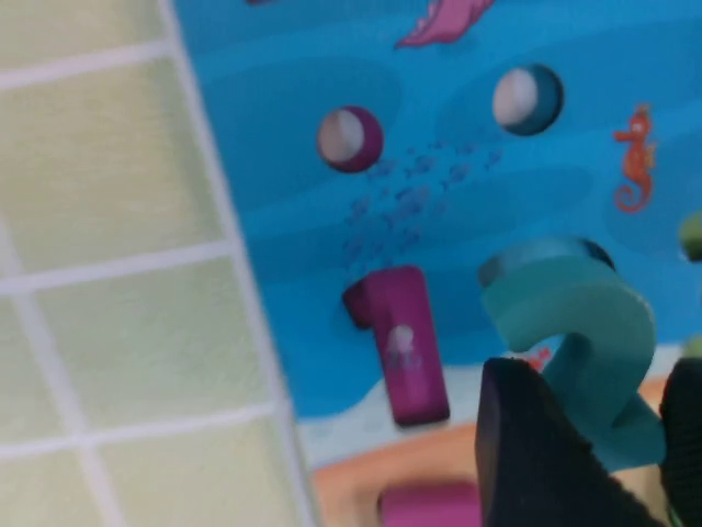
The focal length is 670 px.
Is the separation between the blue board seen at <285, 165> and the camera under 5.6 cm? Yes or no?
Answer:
No
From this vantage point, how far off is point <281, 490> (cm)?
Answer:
Around 16.6 cm
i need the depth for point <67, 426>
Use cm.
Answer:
Around 16.3 cm
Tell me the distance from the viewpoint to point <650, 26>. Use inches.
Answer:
Around 4.7 in
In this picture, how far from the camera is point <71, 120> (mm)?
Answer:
Around 138 mm
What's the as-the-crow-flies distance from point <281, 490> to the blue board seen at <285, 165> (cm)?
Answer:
Around 8.3 cm
